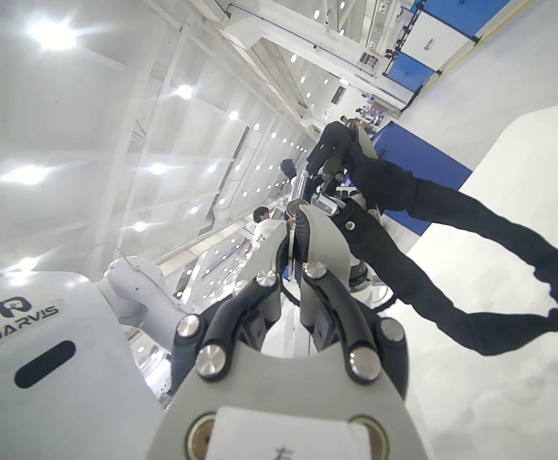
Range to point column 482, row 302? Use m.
Looks like 0.326 m.
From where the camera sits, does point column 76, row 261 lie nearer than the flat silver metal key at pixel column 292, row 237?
no
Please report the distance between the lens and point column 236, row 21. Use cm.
300.4 cm from the camera.
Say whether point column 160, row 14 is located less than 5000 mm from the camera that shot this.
yes
